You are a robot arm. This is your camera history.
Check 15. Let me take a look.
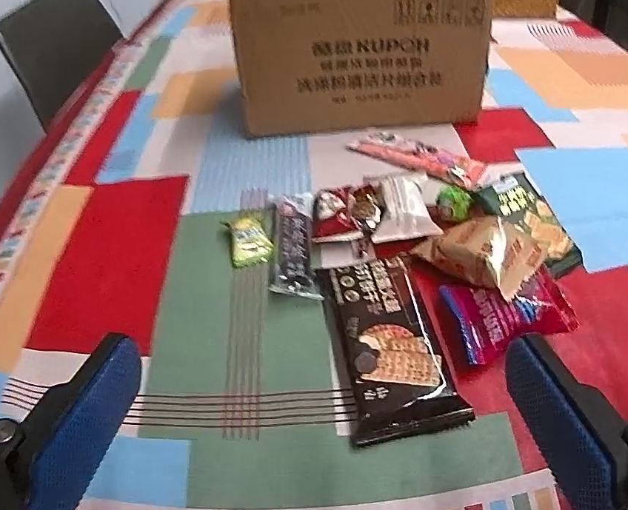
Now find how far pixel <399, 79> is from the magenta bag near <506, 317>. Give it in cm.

24.4

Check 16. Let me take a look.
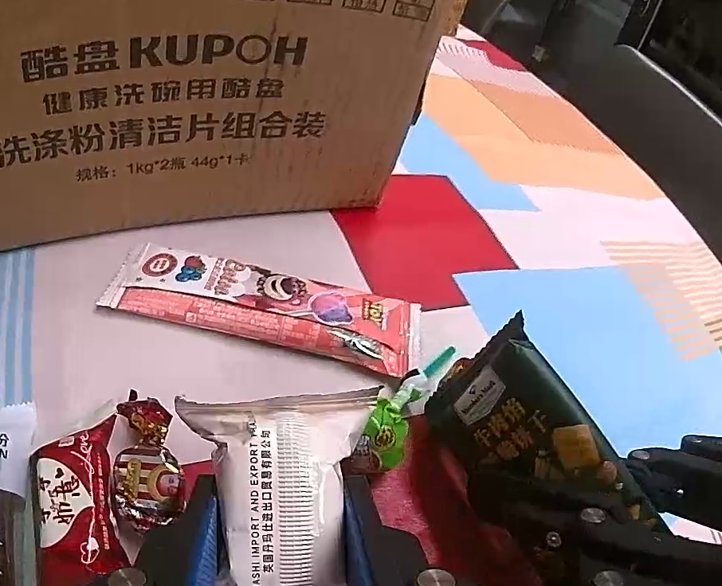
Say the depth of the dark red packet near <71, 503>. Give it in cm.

10.7

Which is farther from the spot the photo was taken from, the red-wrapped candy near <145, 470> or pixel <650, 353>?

pixel <650, 353>

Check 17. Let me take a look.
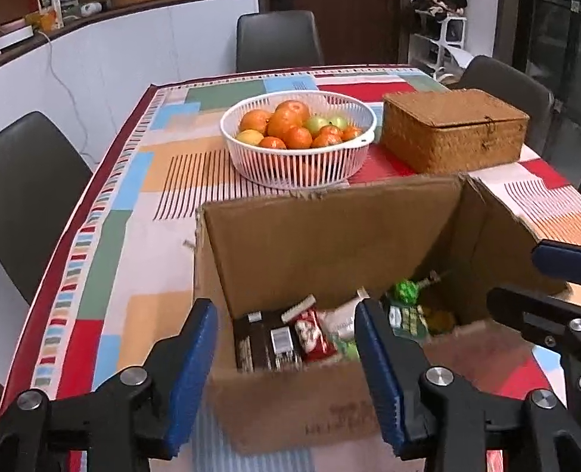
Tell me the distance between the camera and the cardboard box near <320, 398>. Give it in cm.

18.9

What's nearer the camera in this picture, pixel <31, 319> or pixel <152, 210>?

pixel <31, 319>

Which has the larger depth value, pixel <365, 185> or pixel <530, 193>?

pixel <530, 193>

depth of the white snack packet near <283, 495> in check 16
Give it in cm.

9.7

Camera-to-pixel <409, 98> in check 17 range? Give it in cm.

58.4

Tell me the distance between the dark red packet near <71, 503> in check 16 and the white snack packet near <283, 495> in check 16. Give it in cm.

6.4

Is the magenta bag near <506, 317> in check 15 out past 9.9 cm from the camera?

yes

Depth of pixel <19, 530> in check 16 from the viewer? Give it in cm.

10.7

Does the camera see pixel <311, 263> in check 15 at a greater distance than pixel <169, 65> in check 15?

no

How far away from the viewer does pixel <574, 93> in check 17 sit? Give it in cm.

122.1

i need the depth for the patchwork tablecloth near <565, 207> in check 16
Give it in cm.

33.9

